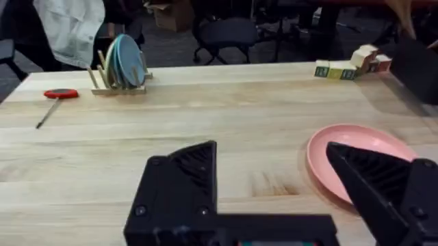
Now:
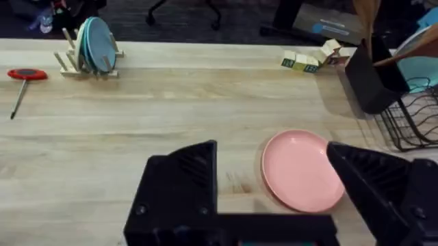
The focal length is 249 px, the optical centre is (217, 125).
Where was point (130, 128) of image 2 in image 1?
[152, 132]
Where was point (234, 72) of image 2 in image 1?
[263, 83]
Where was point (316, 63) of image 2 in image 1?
[354, 68]
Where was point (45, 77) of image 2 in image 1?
[77, 95]
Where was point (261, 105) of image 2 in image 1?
[297, 109]
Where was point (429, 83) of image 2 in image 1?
out of view
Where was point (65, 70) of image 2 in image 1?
[96, 88]
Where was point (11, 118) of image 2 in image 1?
[37, 128]
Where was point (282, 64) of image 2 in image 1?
[316, 74]
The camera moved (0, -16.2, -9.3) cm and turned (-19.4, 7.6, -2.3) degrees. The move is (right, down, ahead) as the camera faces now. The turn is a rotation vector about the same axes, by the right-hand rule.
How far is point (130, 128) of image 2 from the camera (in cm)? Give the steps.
Same point in image 1: (152, 132)
Lens distortion: small
Without the rotation = (152, 132) rotated by (19.4, -7.6, 2.3) degrees = (112, 40)
Parallax in y = 40 - 128 = -88 px
Pixels from centre = 40 - 125 = -85 px
Depth = (focal length × move down - pixels from centre × move ahead) / parallax = (249 × (-16.2) - (-85) × (-9.3)) / (-88) = (-4033.8 - 790.5) / (-88) = -4824.3 / (-88) = 54.8 cm
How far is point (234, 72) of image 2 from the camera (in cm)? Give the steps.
Same point in image 1: (263, 83)
Lens distortion: small
Without the rotation = (263, 83) rotated by (19.4, -7.6, 2.3) degrees = (236, -10)
Parallax in y = -10 - 72 = -82 px
Pixels from centre = -10 - 125 = -135 px
Depth = (focal length × move down - pixels from centre × move ahead) / parallax = (249 × (-16.2) - (-135) × (-9.3)) / (-82) = (-4033.8 - 1255.5) / (-82) = -5289.3 / (-82) = 64.5 cm
